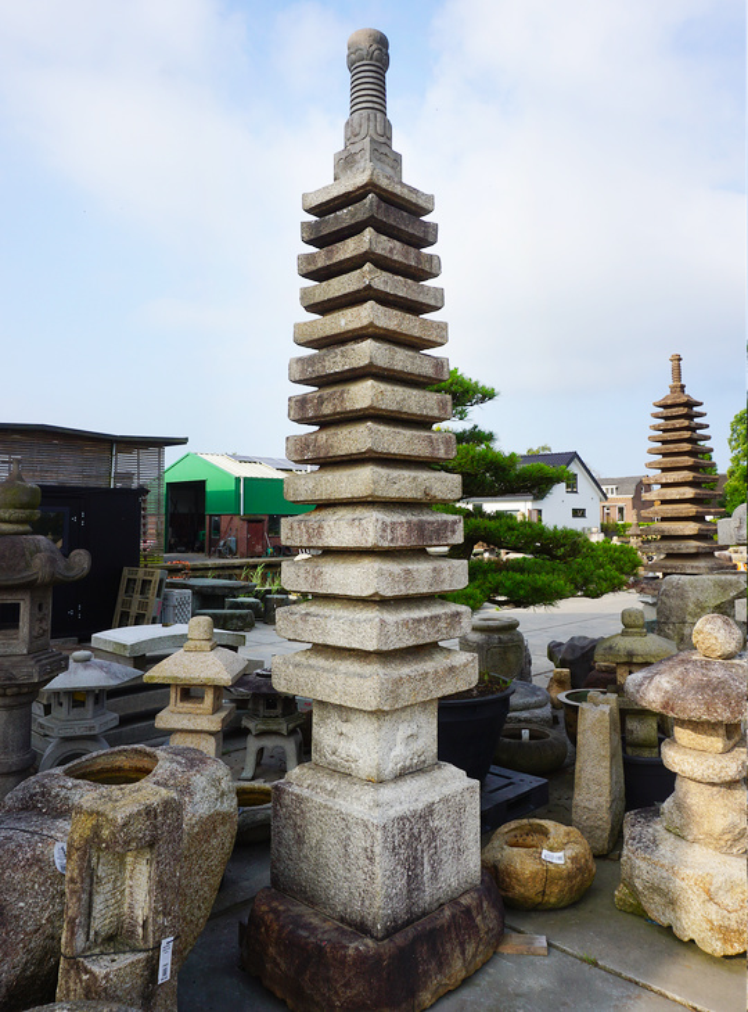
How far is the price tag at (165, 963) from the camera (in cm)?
228.3
